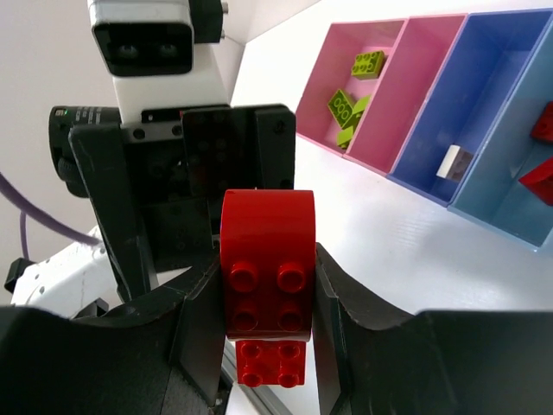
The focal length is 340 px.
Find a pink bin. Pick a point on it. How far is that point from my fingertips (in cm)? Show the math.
Where the fingertips would meet: pixel (270, 248), depth ≈ 14.9 cm
Pink bin: pixel (416, 43), depth ≈ 37.9 cm
Ahead = object depth - fingertip depth = 37.9 - 14.9 = 23.0 cm
Right of the fingertips ≈ 15.5 cm
Down from the fingertips ≈ -20.1 cm
Distance = sqrt(ahead^2 + right^2 + down^2) = sqrt(23.0^2 + 15.5^2 + (-20.1)^2) = 34.3 cm
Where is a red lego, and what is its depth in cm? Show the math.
Pixel: (265, 362)
Edges: (237, 364), (304, 364)
Span in the image = 304 - 237 = 67 px
Physical span ≈ 2.9 cm
Depth = focal length * physical span / span in the image = 340 * 2.9 / 67 = 14.7 cm
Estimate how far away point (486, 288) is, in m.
0.313
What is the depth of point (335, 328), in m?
0.065
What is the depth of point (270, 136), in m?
0.182
